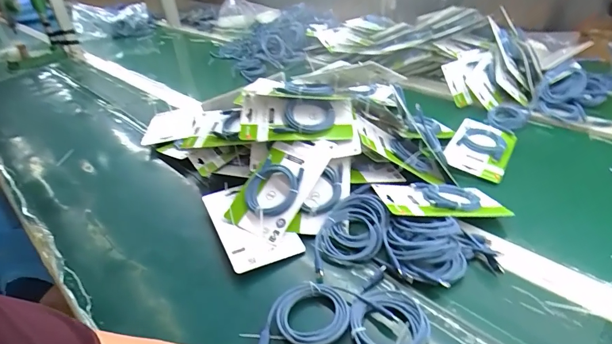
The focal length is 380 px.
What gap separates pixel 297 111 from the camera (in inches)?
24.22

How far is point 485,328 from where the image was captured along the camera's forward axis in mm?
421

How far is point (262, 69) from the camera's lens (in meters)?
1.27

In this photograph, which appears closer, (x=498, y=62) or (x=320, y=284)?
(x=320, y=284)

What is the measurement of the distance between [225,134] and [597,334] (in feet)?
1.83

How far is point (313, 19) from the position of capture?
1.36m

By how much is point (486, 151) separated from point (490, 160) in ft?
0.07

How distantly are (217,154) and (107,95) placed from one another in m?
0.61

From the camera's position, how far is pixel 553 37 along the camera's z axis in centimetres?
111.3

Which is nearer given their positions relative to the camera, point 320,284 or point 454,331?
point 454,331

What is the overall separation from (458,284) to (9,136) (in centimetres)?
116.8

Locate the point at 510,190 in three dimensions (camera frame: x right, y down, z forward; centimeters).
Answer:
(34.0, 3.1, 63.8)

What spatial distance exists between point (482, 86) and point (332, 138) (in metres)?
0.46

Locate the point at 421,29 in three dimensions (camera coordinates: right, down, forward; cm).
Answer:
(29.1, -35.9, 96.9)

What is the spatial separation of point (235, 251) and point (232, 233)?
33 mm

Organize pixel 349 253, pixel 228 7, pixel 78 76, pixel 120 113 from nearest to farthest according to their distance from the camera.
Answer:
pixel 349 253, pixel 120 113, pixel 78 76, pixel 228 7

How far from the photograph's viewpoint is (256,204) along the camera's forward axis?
55.6 cm

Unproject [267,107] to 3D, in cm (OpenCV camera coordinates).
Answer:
(-6.4, -10.8, 63.9)

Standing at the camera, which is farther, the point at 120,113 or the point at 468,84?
the point at 120,113

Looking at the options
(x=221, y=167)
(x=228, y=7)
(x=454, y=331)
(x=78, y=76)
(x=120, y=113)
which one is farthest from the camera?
(x=228, y=7)

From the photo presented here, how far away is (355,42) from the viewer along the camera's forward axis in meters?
1.13

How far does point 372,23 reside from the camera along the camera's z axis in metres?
1.10

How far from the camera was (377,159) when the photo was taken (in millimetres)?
622
